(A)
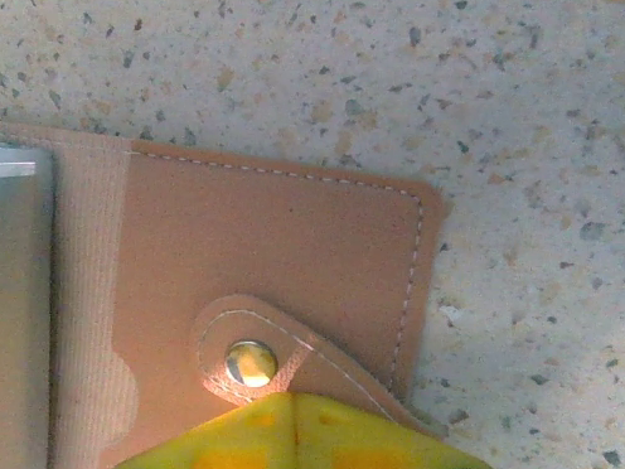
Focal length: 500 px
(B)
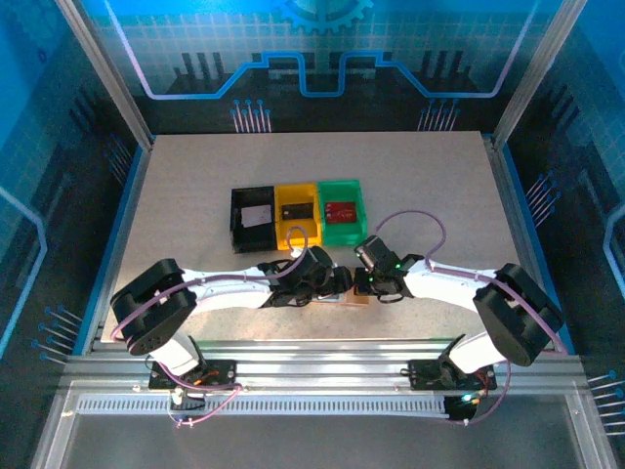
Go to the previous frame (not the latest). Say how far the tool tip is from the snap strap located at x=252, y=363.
14 mm
